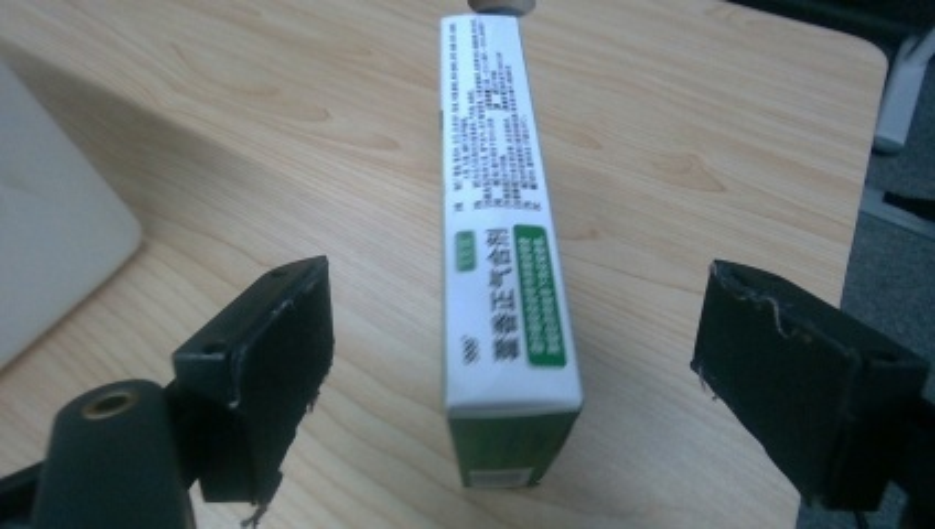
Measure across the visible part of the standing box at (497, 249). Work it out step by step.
Actual span ≈ 2.7 cm
Edge pixels: (445, 250), (557, 249)
Span in the image = √((557 - 445)² + (250 - 249)²) = 112 px
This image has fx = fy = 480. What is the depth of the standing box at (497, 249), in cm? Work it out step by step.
Depth = focal length × actual span / span in the image = 480 × 2.7 / 112 = 11.6 cm
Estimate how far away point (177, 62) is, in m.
0.31
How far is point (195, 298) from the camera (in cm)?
21.2
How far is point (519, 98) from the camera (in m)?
0.14
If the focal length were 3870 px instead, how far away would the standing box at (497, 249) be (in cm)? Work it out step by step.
Depth = focal length × actual span / span in the image = 3870 × 2.7 / 112 = 93.3 cm
